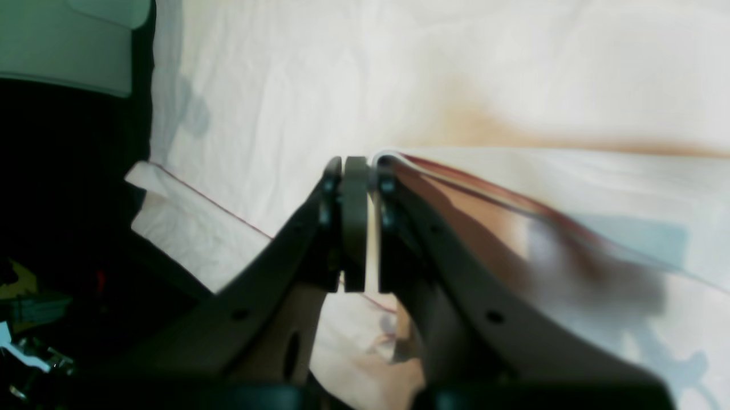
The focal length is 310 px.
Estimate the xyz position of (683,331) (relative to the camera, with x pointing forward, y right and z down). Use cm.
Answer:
(13.8, 14.3, 5.7)

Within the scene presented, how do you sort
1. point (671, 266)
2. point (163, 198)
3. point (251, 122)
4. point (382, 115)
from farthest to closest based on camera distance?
point (163, 198)
point (251, 122)
point (382, 115)
point (671, 266)

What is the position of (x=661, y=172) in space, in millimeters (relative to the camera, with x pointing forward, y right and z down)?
(140, 134, -15)

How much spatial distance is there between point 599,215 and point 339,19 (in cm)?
22.6

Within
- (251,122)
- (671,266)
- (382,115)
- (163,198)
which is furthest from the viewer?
(163,198)

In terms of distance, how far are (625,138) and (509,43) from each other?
79mm

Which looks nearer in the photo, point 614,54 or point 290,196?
point 614,54

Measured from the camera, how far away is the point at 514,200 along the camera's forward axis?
0.527ft

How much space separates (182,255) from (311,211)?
0.389 m

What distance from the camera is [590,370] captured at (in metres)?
0.047

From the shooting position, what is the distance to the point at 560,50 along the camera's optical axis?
162 millimetres

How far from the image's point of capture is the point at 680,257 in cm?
13.8

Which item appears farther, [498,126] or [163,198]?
[163,198]

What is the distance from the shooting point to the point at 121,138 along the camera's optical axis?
508 mm

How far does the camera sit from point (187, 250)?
39.7cm

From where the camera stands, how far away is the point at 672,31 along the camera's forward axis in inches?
5.37

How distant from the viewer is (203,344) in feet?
0.168

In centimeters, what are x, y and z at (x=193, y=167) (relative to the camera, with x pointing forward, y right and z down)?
(38.8, -21.4, -4.8)

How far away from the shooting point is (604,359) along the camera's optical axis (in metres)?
0.049

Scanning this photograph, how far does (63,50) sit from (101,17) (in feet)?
0.236

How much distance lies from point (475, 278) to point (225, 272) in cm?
33.8

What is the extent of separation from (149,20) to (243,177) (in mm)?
344

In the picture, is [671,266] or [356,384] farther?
[356,384]
